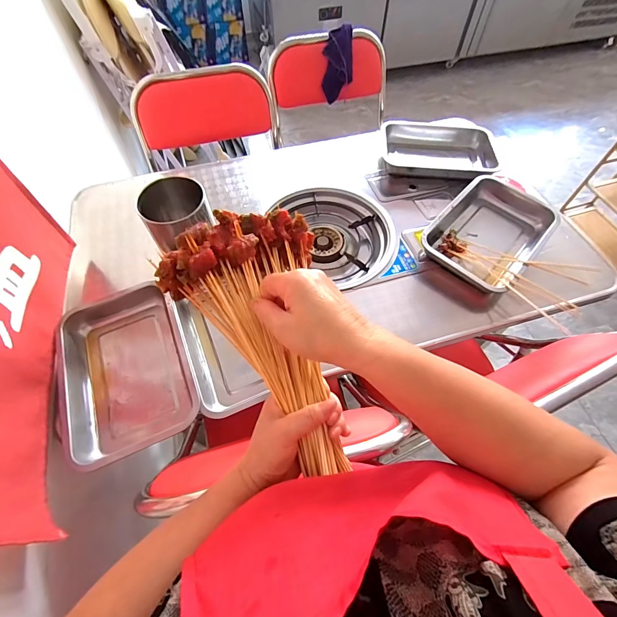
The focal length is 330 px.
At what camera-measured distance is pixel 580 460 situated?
0.831 feet

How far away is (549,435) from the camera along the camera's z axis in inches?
10.27

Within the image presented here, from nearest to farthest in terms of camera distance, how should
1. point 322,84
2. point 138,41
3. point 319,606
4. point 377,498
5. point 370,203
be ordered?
point 319,606, point 377,498, point 370,203, point 322,84, point 138,41

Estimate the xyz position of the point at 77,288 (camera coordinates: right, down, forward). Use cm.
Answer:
(-53.2, -4.5, 76.4)

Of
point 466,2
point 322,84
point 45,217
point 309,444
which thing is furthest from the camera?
point 466,2

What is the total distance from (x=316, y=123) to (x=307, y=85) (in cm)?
133.0

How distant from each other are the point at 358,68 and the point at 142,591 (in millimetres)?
1379

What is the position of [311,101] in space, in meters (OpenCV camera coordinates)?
(0.010, -0.714, 1.144)

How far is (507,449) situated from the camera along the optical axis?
26.2cm

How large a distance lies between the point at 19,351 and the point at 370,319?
2.050 feet

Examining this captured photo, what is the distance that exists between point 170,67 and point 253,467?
1.629 metres

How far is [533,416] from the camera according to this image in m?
0.267

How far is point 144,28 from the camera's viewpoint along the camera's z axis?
47.73 inches

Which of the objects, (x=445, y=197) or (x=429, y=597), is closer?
(x=429, y=597)

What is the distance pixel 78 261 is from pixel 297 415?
0.753 meters

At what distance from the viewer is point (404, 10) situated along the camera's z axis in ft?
6.700

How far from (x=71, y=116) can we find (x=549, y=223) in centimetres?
132.2

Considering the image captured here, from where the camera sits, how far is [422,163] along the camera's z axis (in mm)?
936

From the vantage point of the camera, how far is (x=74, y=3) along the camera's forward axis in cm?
107.0

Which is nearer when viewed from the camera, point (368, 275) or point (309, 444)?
point (309, 444)

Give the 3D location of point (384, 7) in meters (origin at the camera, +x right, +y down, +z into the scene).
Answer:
(0.459, -1.809, 1.992)

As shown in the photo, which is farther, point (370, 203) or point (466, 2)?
point (466, 2)

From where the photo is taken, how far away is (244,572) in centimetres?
20.7
